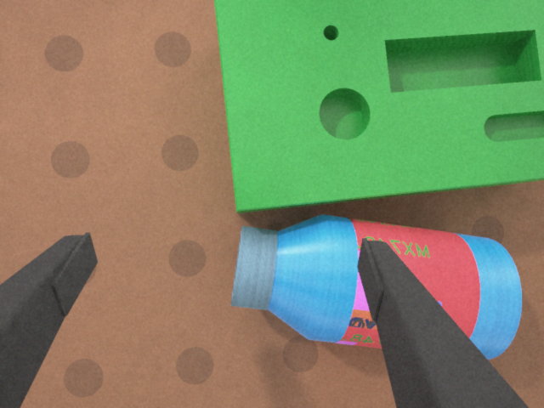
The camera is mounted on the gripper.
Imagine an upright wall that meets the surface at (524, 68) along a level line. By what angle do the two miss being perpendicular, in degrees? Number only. 90
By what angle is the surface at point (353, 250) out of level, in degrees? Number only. 31
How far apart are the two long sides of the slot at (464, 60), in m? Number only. 0.019
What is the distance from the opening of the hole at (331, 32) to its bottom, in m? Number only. 0.006
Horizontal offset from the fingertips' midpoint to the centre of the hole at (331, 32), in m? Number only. 0.080
